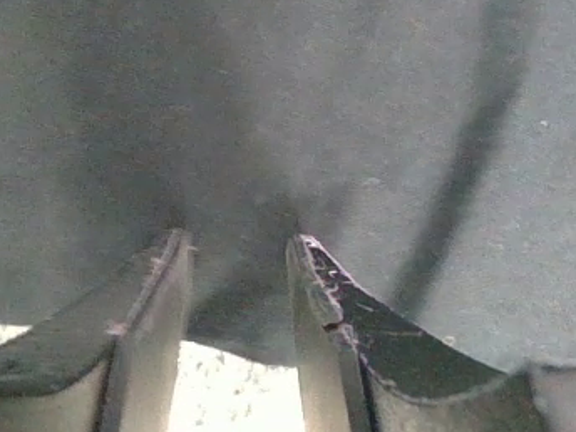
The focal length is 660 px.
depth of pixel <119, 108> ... 132 mm
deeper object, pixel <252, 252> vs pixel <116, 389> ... pixel <252, 252>
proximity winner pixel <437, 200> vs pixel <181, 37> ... pixel <181, 37>
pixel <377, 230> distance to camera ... 164 mm
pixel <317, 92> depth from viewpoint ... 145 mm
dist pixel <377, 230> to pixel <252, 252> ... 32 mm
